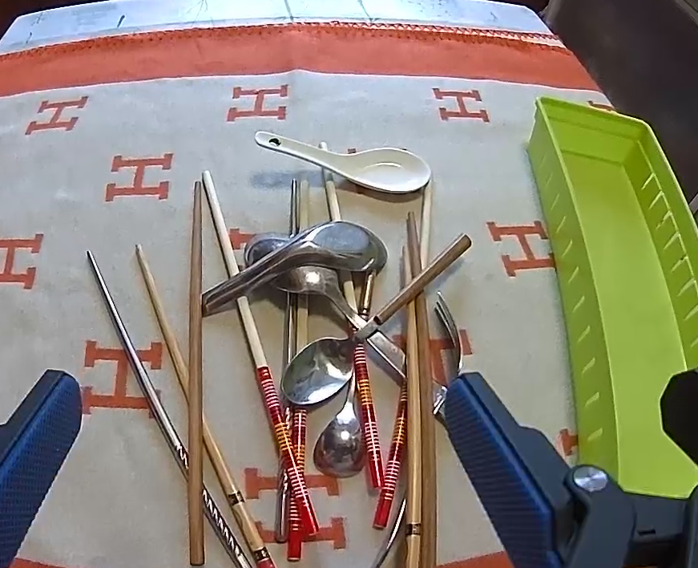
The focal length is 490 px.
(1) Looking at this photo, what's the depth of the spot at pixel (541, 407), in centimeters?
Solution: 26.6
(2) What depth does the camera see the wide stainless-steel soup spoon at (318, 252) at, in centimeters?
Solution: 27.6
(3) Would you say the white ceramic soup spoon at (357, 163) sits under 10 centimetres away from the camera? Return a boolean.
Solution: false
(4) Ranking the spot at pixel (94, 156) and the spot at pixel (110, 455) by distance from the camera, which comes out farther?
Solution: spot at pixel (94, 156)
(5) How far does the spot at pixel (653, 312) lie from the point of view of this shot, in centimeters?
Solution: 30.9
